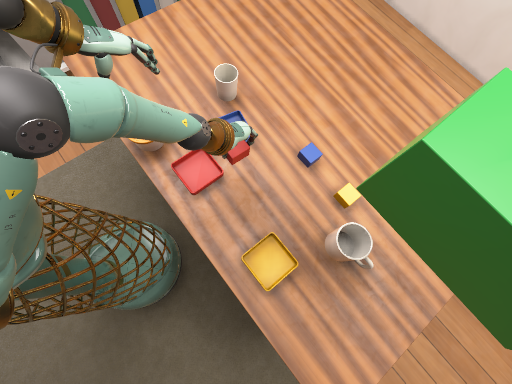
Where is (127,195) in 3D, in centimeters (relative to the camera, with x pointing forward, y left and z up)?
(145.7, 71.6, -2.0)

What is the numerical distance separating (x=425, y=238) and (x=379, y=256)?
0.388 m

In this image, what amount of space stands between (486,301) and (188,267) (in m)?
1.238

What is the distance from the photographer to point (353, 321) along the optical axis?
662mm

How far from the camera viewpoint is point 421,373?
1301 millimetres

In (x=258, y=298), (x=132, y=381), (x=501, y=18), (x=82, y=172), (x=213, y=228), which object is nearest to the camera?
(x=258, y=298)

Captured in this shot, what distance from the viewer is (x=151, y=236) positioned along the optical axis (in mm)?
1204

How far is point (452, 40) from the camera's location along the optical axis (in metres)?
1.941

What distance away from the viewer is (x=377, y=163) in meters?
0.811

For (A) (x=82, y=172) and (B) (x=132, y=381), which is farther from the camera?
(A) (x=82, y=172)

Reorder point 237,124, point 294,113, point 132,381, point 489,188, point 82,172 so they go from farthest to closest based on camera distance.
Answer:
point 82,172 → point 132,381 → point 294,113 → point 237,124 → point 489,188

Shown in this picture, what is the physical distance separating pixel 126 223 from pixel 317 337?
0.707m

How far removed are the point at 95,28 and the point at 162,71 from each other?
0.495m

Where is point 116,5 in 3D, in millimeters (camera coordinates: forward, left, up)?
(1558, 831, 1111)

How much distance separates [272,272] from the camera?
0.680 metres

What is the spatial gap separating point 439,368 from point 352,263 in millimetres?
1135

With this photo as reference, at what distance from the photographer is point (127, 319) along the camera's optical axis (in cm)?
126.6

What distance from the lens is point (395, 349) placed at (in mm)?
649

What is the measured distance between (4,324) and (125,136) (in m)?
0.247

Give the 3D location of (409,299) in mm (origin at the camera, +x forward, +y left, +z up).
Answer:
(690, -405, -284)

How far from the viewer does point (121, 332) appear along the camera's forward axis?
124.6 centimetres

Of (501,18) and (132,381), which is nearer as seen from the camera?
(132,381)

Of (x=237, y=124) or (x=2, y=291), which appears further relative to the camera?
(x=237, y=124)
